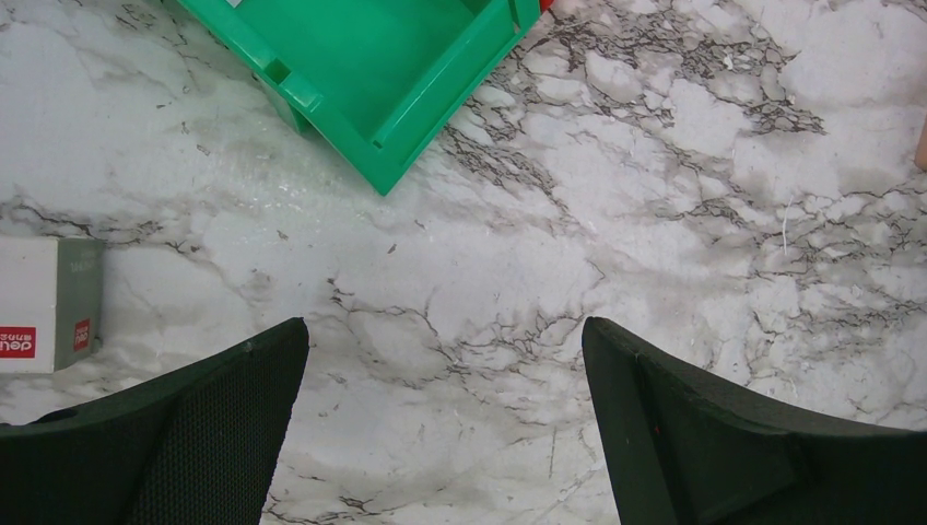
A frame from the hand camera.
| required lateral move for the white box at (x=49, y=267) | left |
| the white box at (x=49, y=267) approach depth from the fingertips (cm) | 3.9 |
